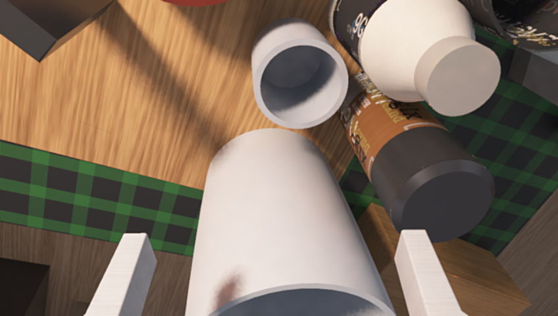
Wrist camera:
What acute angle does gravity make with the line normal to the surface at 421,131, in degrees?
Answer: 90 degrees
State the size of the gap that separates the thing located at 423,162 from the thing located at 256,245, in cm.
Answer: 2.3 cm
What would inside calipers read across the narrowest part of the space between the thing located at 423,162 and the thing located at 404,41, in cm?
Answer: 1.4 cm
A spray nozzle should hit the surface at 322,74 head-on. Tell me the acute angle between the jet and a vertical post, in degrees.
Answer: 88 degrees
